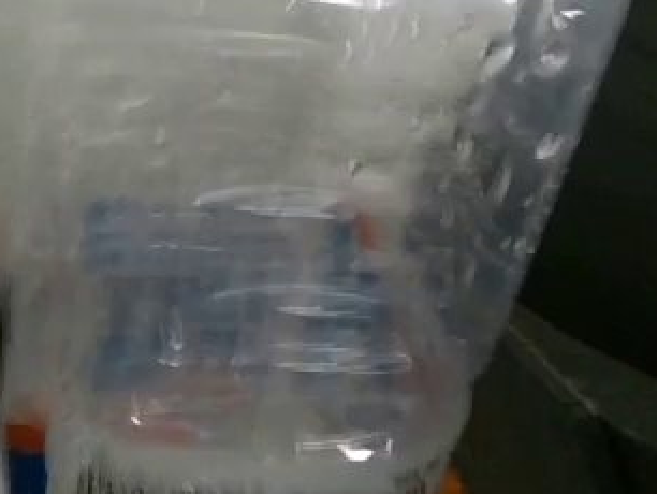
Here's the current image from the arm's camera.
In camera coordinates, the spot at (127, 286) has a depth of 116 millimeters.
Measured point to point, the spot at (147, 353) and the spot at (509, 26) are 90 millimeters apart.
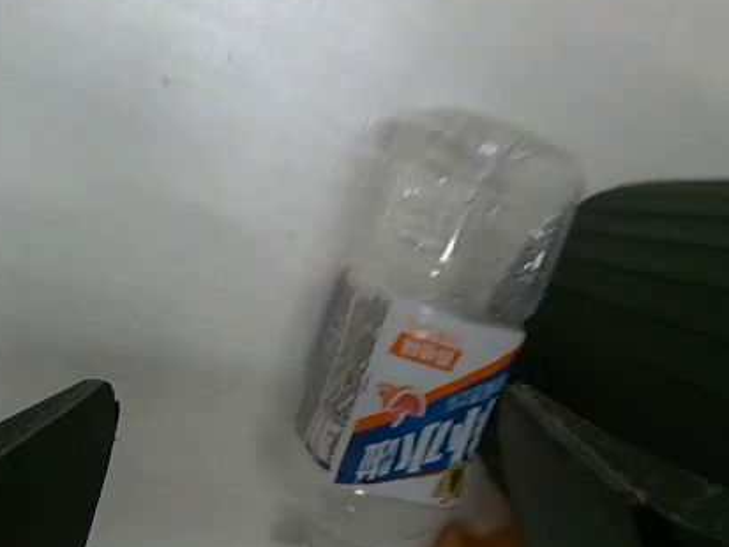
In camera coordinates, the spot at (36, 2) has a depth of 236 millimeters.
Measured point to point, the spot at (97, 108) and the spot at (648, 258) are 202 millimeters apart.
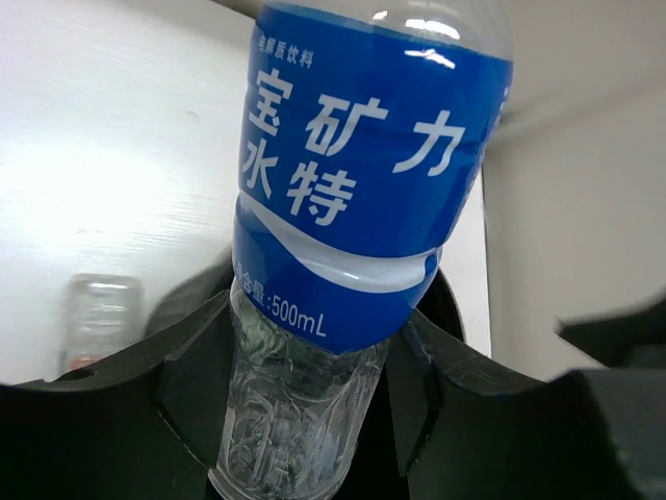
In camera coordinates, the spot at (182, 339) has a depth of 95 millimeters.
Measured point to point, the spot at (346, 39) and the spot at (122, 333) are 451 millimeters apart.
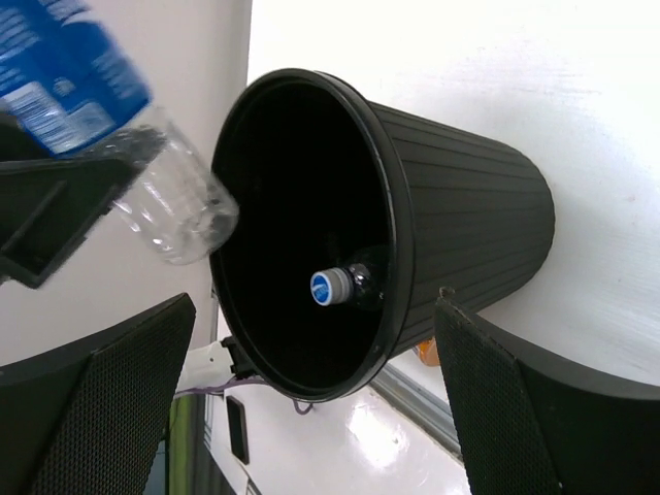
In camera coordinates, the spot at (348, 57) has a depth of 590 millimeters.
Measured point to point, the spot at (239, 197) and the spot at (340, 83) are 184 millimeters apart.
